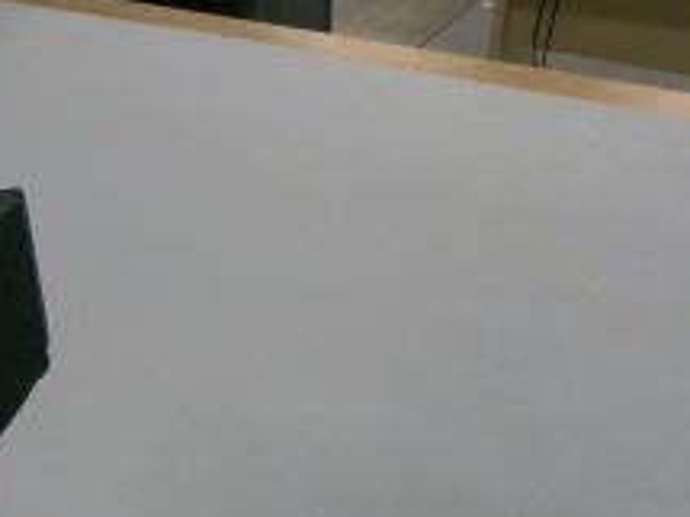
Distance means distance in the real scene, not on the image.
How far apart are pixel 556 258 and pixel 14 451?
22.1 cm

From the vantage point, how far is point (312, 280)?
0.949 feet

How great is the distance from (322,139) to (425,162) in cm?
6.1

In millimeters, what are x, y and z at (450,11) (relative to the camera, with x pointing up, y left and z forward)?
(1067, -456, 2966)

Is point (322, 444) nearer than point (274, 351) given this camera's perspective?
Yes

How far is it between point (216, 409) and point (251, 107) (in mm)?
239

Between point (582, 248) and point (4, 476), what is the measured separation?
0.789ft

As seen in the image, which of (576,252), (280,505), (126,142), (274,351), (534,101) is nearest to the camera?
(280,505)

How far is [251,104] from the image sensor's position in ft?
1.411

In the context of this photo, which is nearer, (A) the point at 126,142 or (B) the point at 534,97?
(A) the point at 126,142

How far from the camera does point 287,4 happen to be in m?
1.926

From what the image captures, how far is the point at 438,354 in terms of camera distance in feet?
0.836

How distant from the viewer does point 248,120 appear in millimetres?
410

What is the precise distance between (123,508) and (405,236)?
0.551 ft

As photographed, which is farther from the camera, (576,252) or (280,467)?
(576,252)

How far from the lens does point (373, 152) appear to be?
0.381 meters

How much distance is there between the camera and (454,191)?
348 mm

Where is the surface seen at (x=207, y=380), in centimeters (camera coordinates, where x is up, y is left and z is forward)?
(-4.2, 4.8, 24.3)

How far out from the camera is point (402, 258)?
30.3 centimetres

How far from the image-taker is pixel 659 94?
1.666 ft

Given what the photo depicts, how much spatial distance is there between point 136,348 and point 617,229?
21.8 centimetres

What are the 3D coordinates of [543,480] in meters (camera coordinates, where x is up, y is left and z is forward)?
(-0.066, -0.059, 0.212)

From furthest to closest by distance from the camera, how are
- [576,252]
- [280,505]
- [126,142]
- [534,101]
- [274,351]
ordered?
[534,101] → [126,142] → [576,252] → [274,351] → [280,505]
